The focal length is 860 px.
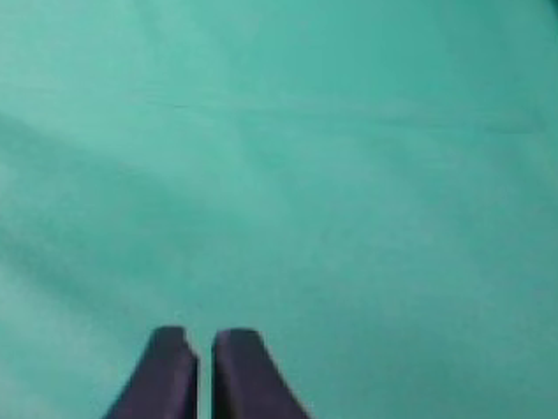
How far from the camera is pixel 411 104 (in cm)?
39.7

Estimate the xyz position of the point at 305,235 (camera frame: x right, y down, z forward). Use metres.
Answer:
(0.010, 0.009, 0.328)

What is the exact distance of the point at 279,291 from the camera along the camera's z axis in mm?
306

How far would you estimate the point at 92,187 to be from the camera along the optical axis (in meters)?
0.33

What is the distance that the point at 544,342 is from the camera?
305mm

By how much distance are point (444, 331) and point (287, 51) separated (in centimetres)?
17.4

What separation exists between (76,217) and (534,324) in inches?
6.56

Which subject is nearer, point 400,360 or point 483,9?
point 400,360

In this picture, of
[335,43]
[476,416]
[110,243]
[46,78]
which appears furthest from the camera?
[335,43]

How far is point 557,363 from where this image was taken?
299 mm

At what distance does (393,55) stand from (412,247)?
13.2 centimetres

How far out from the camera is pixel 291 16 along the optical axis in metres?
0.44

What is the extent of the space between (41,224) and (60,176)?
2.7 centimetres

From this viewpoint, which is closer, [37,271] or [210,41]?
[37,271]

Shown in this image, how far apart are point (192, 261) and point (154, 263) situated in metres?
0.01

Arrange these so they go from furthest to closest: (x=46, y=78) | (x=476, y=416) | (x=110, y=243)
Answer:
(x=46, y=78), (x=110, y=243), (x=476, y=416)

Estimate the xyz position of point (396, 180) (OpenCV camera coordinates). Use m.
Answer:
(0.048, -0.012, 0.358)

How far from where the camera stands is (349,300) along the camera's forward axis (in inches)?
12.11

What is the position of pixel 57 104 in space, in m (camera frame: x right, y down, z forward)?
(-0.097, -0.046, 0.369)

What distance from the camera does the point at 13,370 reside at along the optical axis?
0.27 metres

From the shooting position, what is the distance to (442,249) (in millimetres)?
332

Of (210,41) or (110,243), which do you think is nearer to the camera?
(110,243)
